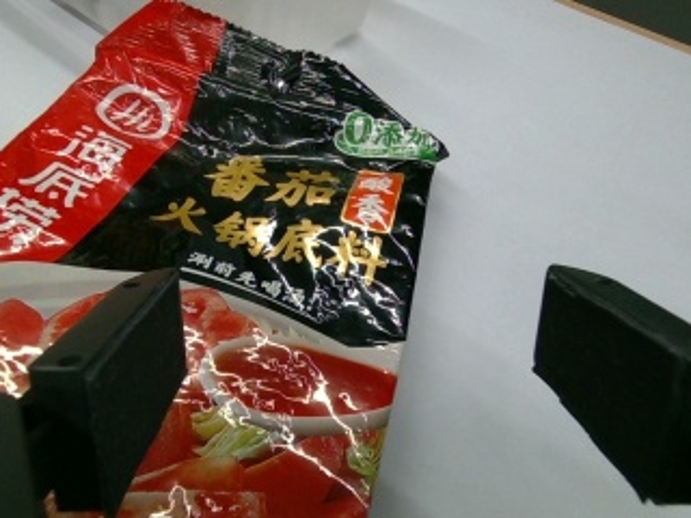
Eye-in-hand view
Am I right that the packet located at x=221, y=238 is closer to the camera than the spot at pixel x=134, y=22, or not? yes
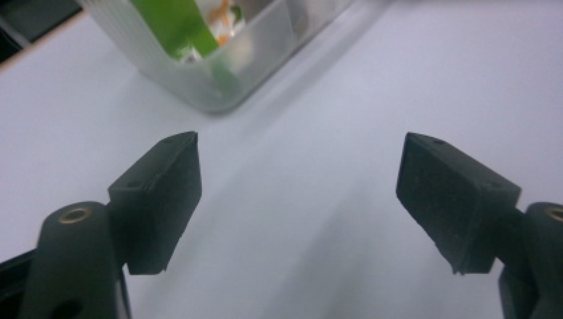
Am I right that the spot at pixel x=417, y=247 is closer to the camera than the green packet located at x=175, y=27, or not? yes
